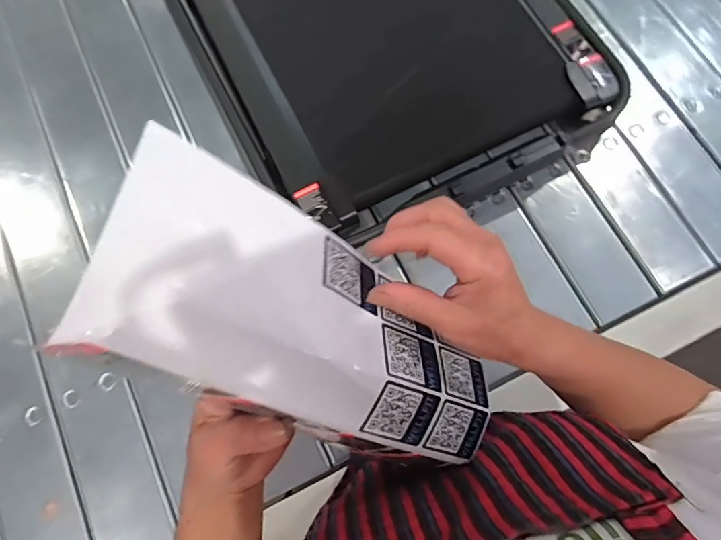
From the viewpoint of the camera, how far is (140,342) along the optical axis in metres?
0.189

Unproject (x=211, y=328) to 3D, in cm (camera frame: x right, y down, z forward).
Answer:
(-6.5, 2.6, 20.7)

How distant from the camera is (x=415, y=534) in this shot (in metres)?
0.265

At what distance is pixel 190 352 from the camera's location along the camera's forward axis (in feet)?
0.664

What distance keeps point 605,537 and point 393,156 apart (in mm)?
607

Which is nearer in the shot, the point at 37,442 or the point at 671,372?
the point at 671,372

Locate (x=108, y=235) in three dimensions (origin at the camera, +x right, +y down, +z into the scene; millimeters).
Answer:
(-97, -13, 182)

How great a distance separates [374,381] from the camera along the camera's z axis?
10.30 inches

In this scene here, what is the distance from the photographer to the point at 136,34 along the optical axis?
0.815 meters

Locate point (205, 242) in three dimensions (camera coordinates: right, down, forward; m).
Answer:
(-0.068, -0.012, 0.207)

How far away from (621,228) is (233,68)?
0.629m

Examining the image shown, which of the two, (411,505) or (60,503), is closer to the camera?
(411,505)

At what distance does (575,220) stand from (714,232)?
0.709ft

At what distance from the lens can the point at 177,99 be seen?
76.5 centimetres

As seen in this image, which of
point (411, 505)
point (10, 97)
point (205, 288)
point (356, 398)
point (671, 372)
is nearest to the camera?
point (205, 288)

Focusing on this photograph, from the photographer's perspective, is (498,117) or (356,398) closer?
(356,398)

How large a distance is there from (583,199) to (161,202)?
65.2 centimetres

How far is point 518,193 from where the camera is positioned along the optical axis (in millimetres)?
700

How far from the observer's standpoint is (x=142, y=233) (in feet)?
0.622

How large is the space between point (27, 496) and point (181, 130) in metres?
0.550

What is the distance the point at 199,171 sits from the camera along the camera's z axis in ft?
0.701

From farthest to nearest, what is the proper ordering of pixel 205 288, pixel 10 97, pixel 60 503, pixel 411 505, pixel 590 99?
pixel 10 97
pixel 590 99
pixel 60 503
pixel 411 505
pixel 205 288

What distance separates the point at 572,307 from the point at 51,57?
3.066ft
